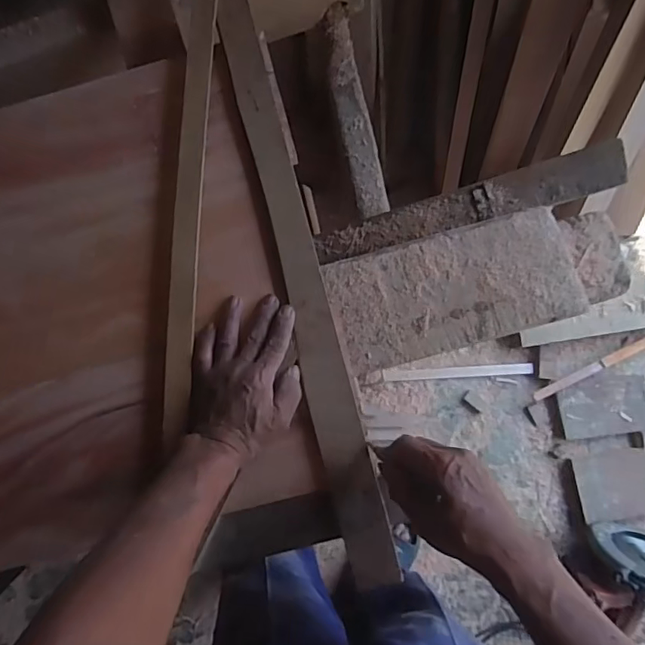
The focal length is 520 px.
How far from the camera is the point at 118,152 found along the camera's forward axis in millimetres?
572

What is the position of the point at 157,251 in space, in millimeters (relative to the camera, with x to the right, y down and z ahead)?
(-185, -80, 565)

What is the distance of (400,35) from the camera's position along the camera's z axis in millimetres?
972

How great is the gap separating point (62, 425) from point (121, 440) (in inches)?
2.64

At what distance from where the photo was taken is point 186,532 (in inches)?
16.20

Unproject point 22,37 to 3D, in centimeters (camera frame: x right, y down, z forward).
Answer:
(-40.6, -38.6, 66.3)

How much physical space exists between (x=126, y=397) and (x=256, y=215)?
9.78 inches

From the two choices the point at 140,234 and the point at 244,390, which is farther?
the point at 140,234

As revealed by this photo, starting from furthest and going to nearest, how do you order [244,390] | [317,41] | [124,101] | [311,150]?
[311,150] → [317,41] → [124,101] → [244,390]

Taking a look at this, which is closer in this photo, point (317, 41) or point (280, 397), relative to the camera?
point (280, 397)

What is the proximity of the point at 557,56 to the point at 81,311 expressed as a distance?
0.805 metres

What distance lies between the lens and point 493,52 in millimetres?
924

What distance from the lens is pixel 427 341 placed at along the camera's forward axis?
0.615 meters

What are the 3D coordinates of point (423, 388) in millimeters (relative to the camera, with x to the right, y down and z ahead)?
(245, 159, 1293)

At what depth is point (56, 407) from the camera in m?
0.559

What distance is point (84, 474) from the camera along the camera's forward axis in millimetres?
559

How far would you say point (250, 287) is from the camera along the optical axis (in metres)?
0.563

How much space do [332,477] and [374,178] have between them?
0.436 metres

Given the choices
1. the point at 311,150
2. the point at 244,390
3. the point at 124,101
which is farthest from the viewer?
the point at 311,150

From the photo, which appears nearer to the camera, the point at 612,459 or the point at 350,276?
the point at 350,276

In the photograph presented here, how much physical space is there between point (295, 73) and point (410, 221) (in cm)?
61.9

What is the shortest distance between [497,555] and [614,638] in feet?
0.283

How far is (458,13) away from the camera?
86.1cm
